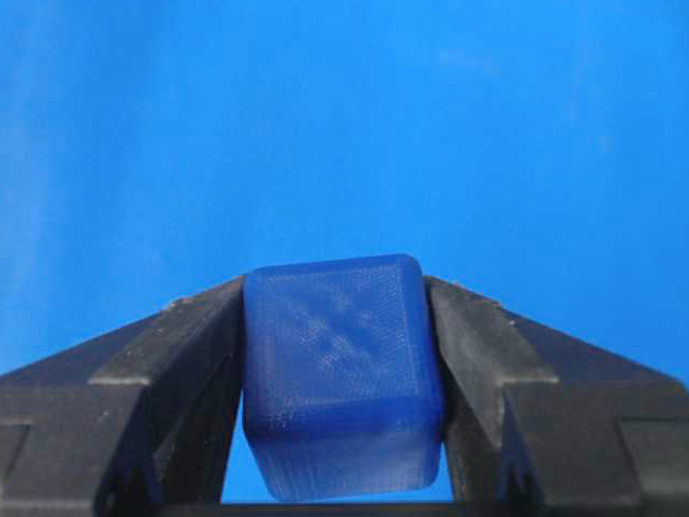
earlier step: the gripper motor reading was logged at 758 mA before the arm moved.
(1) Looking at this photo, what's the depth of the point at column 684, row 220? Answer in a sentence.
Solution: The image puts the point at column 684, row 220 at a depth of 30.9 cm.
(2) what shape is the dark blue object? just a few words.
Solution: cube-like with rounded edges
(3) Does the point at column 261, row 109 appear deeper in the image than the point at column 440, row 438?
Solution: yes
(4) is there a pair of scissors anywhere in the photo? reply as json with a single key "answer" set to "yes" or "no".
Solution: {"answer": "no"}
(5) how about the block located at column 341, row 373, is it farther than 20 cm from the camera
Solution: no
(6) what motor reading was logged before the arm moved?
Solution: the motor reading logged was 758 mA.
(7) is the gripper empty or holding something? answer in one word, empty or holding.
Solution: holding
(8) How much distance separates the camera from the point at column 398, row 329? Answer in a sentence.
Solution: Along the camera's viewing axis, the point at column 398, row 329 is 13.3 cm out.
